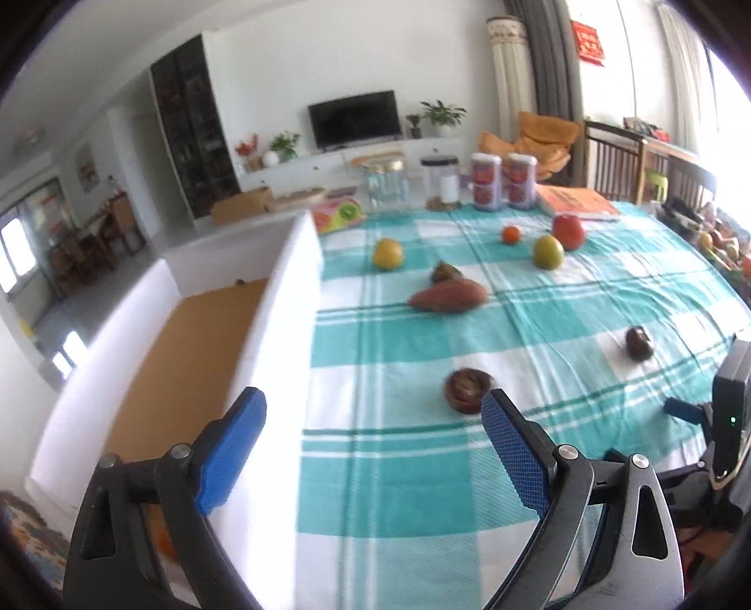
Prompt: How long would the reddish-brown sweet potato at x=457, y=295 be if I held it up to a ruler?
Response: 84 mm

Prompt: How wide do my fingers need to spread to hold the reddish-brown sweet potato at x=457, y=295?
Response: 39 mm

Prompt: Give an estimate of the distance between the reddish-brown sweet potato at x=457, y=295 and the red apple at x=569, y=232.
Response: 262 mm

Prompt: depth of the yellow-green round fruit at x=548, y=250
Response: 360 mm

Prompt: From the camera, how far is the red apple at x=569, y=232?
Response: 386 mm

